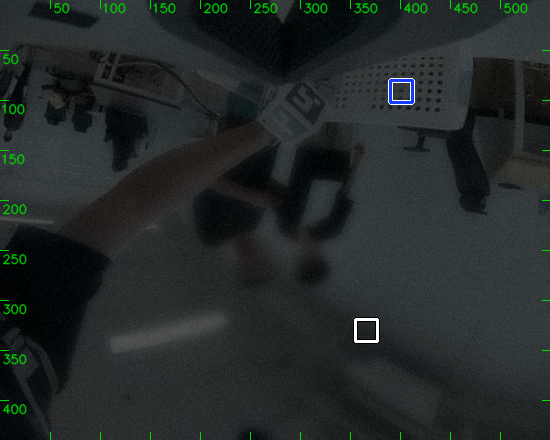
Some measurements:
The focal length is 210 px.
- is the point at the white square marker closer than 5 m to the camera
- yes
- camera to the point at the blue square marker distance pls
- 0.29 m
